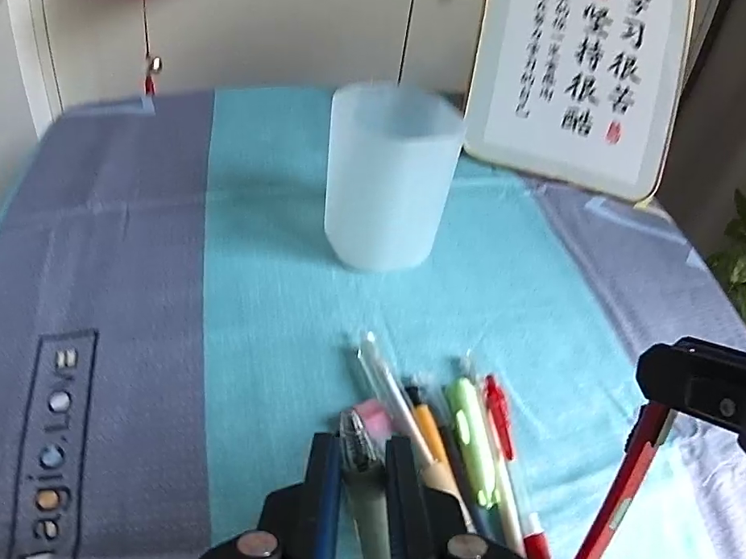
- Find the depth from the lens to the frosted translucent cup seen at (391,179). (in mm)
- 246 mm
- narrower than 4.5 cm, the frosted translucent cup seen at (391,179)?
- No
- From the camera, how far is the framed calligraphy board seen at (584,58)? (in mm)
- 350 mm
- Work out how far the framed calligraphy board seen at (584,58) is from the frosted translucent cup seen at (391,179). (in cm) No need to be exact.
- 25 cm
